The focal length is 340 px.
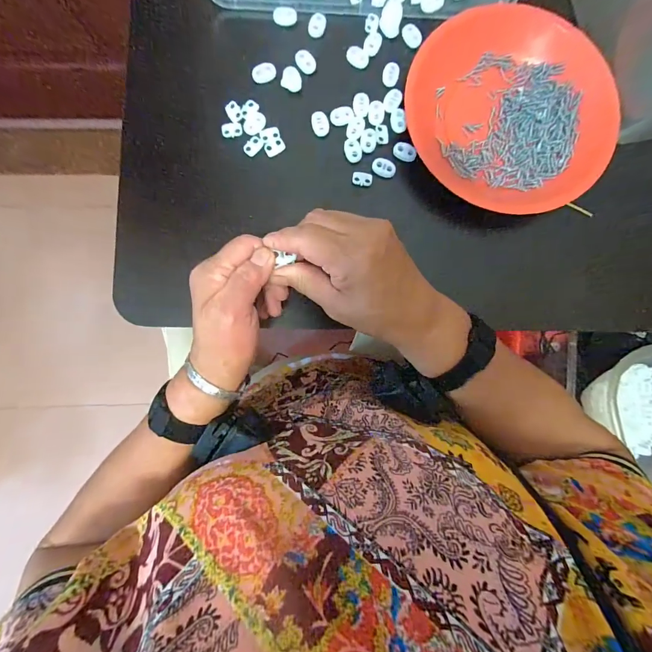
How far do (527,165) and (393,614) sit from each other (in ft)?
1.20

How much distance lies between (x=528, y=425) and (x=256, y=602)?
245mm

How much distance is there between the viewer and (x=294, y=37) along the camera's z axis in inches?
12.54

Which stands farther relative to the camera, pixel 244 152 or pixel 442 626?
pixel 244 152

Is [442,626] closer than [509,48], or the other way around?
[442,626]

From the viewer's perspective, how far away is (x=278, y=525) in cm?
19.7

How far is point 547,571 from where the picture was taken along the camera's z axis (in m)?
0.18

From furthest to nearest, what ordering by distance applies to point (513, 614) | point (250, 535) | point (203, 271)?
point (203, 271) > point (250, 535) > point (513, 614)

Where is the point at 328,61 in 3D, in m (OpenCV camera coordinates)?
(0.002, -0.254, 0.320)

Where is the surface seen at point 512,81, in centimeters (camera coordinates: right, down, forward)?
(18.1, -23.9, 32.8)

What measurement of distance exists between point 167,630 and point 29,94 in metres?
1.54

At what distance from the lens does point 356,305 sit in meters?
0.23

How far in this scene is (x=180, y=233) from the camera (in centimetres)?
32.1

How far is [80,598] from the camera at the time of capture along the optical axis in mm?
189

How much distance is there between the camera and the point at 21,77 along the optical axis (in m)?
1.03

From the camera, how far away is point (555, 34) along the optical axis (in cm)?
32.0

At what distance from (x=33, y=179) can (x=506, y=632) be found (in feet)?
4.32

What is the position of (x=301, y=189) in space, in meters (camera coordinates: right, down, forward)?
(-0.024, -0.132, 0.324)

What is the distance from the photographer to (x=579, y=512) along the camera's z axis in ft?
0.73

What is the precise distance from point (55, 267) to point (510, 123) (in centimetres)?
131.5

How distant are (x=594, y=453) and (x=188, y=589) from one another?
11.81 inches

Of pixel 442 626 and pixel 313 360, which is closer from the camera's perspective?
pixel 442 626

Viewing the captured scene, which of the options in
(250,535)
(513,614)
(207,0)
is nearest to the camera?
(513,614)
